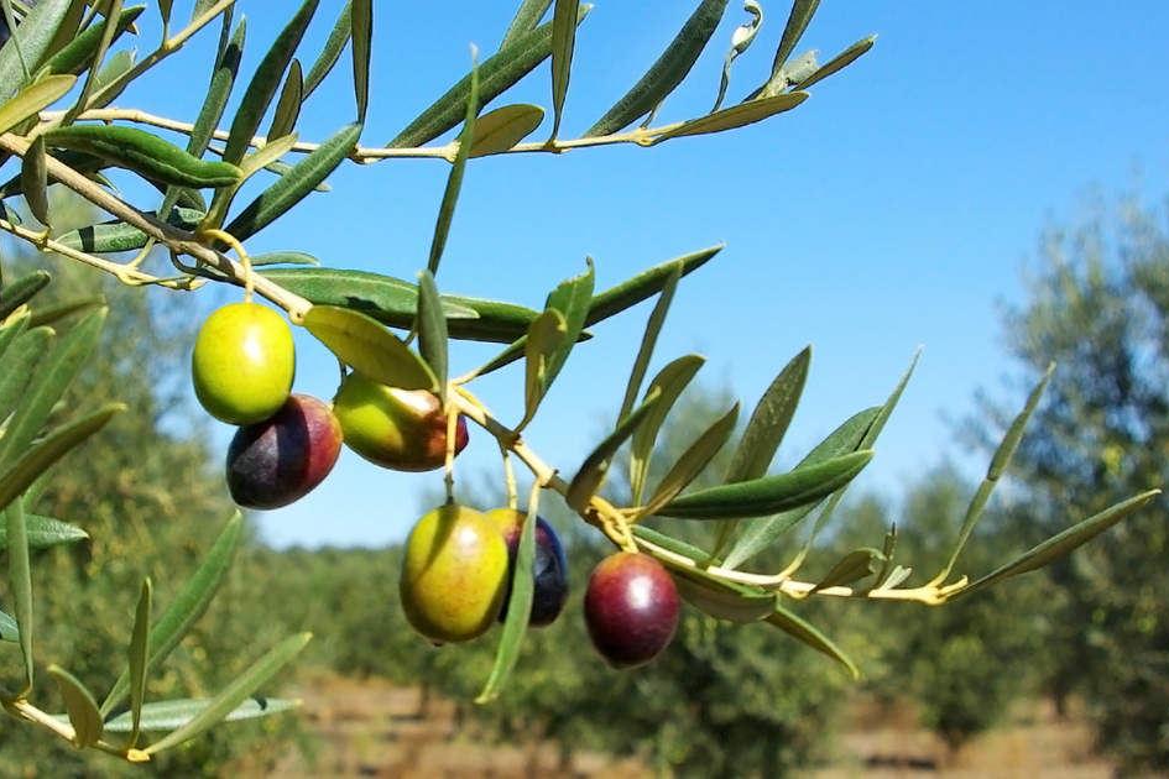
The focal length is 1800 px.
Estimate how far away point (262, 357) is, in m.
0.285
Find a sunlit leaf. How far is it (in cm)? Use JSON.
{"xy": [368, 348], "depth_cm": 26.8}
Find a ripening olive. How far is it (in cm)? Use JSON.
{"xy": [453, 575], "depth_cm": 28.6}
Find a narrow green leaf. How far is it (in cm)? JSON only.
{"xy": [402, 302], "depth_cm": 29.6}
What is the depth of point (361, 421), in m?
0.295
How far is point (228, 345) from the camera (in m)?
0.283
